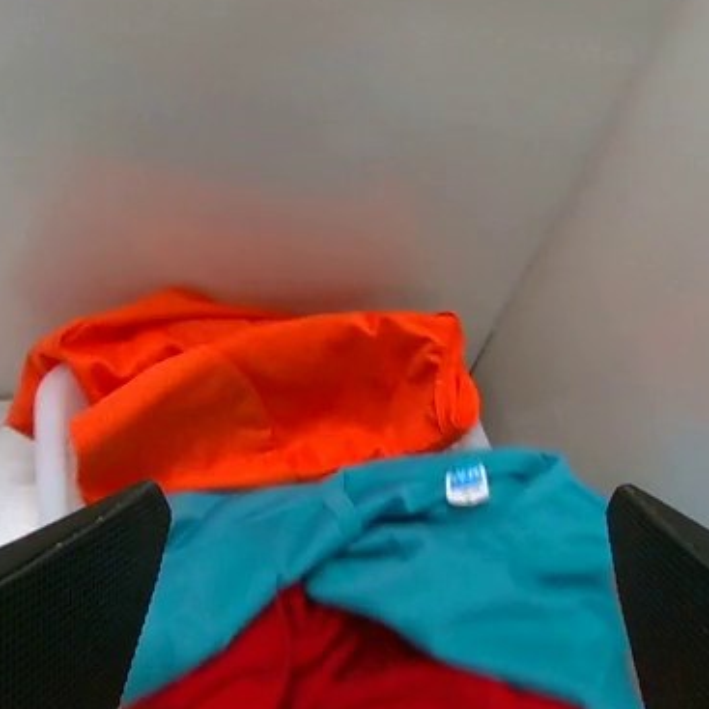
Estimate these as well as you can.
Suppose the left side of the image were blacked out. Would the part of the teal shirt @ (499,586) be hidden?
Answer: No.
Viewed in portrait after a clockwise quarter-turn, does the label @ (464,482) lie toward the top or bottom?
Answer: Bottom.
